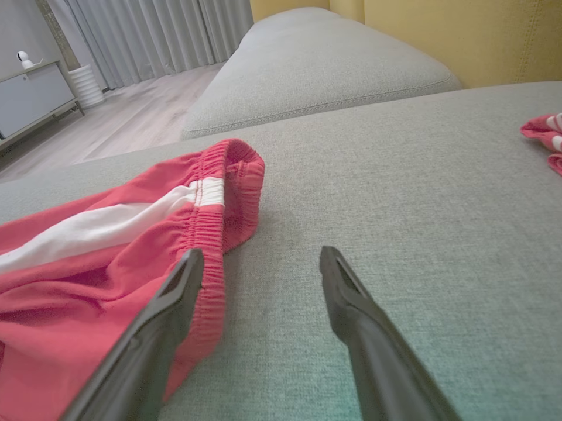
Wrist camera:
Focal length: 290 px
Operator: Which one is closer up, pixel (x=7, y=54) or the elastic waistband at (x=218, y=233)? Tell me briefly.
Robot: Going with the elastic waistband at (x=218, y=233).
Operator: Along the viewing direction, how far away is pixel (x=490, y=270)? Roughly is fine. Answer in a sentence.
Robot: The depth is 15 centimeters.
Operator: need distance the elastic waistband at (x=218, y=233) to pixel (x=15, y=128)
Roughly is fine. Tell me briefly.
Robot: Estimated: 266 centimeters.
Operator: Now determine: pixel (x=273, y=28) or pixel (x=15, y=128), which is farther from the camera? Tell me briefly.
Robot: pixel (x=15, y=128)
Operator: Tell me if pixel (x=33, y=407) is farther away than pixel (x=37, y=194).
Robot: no
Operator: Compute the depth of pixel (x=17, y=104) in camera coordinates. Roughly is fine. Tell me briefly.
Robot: Estimated at 196 centimeters.
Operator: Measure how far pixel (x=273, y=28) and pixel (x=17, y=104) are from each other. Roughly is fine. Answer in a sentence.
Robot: My estimate is 194 centimeters.
